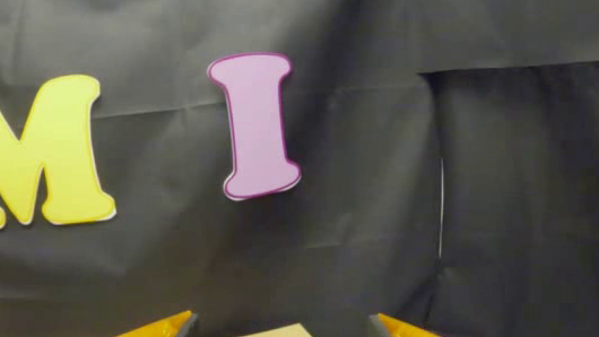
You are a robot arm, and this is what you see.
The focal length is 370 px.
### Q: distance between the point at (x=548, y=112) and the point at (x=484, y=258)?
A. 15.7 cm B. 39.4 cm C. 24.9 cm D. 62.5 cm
B

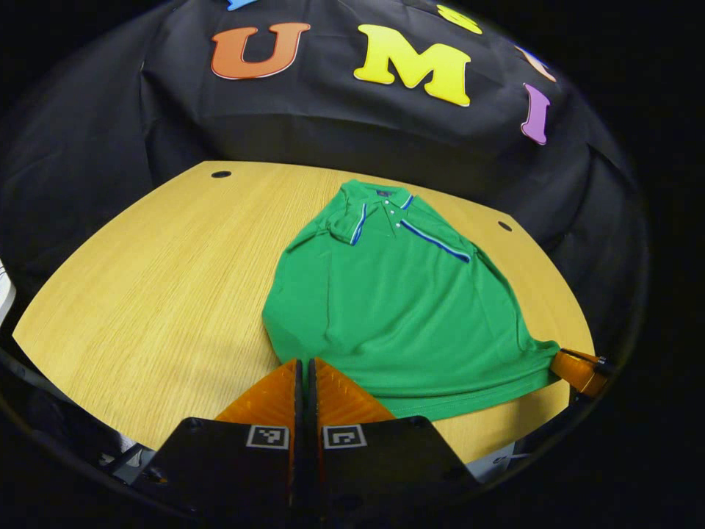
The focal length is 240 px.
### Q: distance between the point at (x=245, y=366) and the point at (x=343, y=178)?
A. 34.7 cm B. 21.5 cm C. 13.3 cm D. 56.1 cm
D

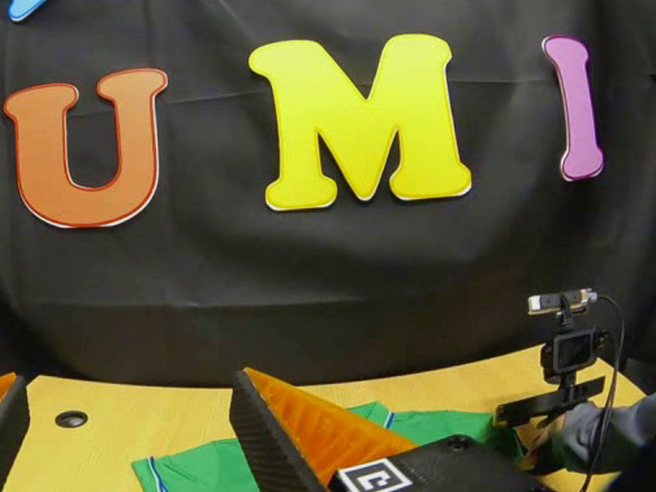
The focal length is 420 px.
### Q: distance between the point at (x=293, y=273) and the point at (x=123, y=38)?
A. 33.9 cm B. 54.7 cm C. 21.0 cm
B

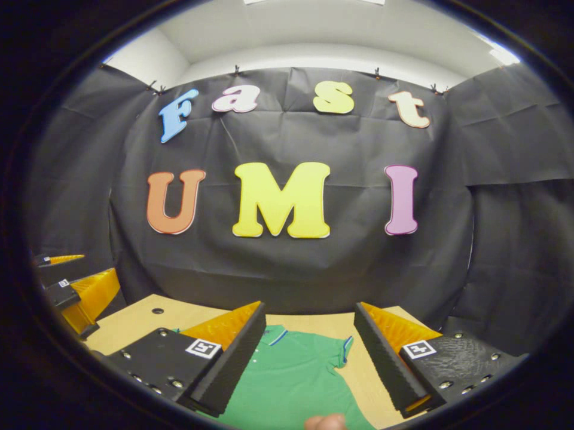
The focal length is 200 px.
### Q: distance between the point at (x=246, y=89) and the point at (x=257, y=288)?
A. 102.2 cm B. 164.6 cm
A

